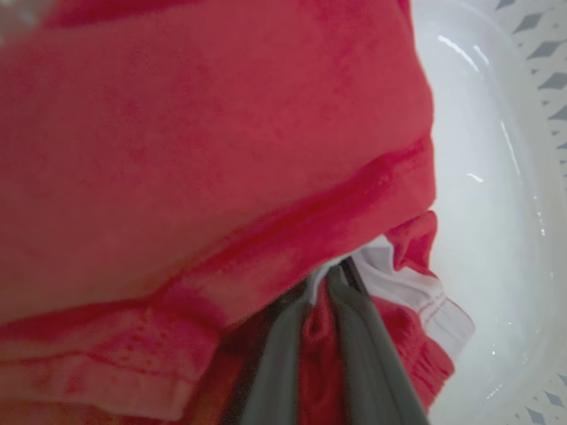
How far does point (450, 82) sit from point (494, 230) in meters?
0.067

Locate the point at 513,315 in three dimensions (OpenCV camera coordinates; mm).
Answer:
(112, 50, 127)

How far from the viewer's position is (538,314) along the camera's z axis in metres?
0.121

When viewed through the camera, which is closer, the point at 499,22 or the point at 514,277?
the point at 499,22

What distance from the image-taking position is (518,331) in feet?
0.413

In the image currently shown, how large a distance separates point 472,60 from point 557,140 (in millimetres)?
43

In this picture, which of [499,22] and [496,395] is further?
[496,395]

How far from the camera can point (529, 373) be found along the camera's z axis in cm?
11.8

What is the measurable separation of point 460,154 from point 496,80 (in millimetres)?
28

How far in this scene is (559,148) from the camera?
9.5 centimetres

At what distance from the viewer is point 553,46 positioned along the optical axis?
8.0 cm

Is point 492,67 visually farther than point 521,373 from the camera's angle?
No

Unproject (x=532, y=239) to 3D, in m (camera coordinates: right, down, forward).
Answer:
(0.111, 0.012, 0.117)

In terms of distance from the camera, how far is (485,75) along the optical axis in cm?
9.9

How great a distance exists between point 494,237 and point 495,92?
0.203ft

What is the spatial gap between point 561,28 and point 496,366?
14.2 cm

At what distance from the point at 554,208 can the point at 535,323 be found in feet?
0.191

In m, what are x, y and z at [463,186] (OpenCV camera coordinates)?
(0.074, -0.011, 0.114)

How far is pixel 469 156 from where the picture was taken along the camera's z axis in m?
0.110

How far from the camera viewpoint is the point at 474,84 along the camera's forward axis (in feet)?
0.333

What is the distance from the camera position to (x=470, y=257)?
0.121 metres
